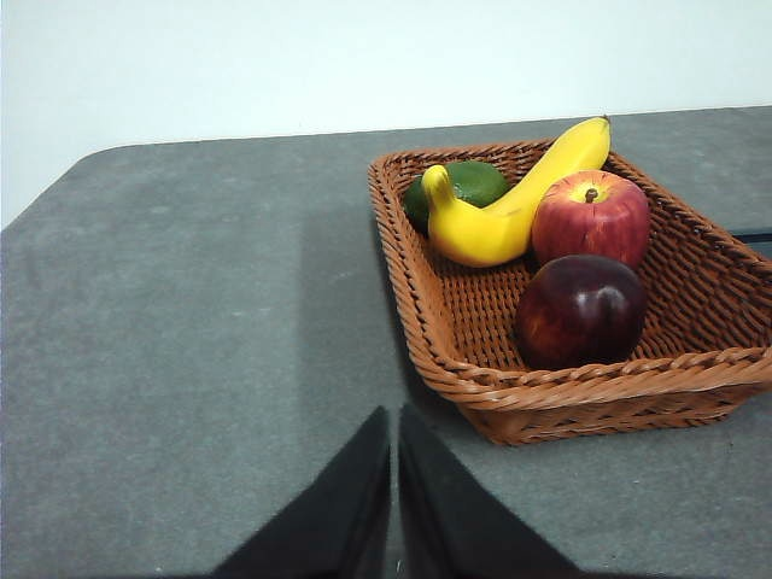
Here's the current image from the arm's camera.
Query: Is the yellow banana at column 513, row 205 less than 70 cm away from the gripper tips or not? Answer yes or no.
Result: Yes.
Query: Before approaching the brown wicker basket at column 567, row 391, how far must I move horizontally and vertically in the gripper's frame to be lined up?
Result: 6.5 cm to the right / 4.0 cm down.
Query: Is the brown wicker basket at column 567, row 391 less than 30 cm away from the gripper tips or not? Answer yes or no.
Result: Yes.
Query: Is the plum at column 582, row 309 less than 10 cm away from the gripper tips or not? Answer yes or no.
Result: No.
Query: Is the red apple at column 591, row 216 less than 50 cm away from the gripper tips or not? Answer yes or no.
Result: Yes.
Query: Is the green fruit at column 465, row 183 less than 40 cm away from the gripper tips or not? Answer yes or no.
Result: Yes.
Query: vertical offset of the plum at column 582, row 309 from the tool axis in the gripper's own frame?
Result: 2.9 cm down.
